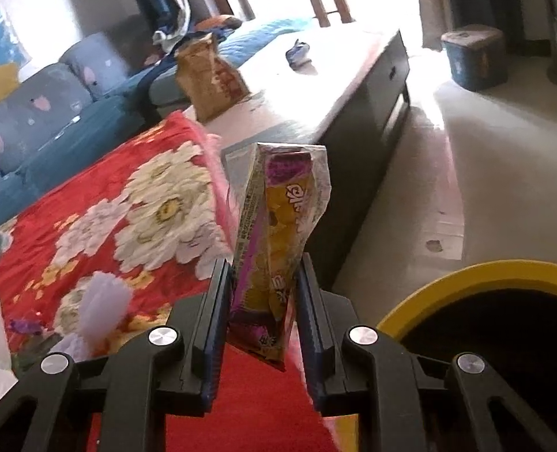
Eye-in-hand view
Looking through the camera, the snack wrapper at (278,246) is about 11.6 centimeters away.
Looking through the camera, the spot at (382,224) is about 109.6 centimeters away.
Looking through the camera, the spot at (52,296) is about 40.6 centimeters away.
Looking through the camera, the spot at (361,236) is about 109.4 centimeters away.
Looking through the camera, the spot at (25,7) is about 206.8 centimeters away.
